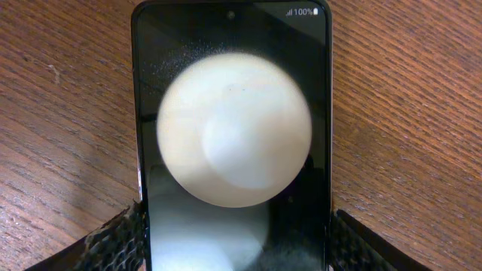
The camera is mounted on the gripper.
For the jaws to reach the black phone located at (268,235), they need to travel 0.4 inches right, 0.1 inches down and 0.2 inches back.
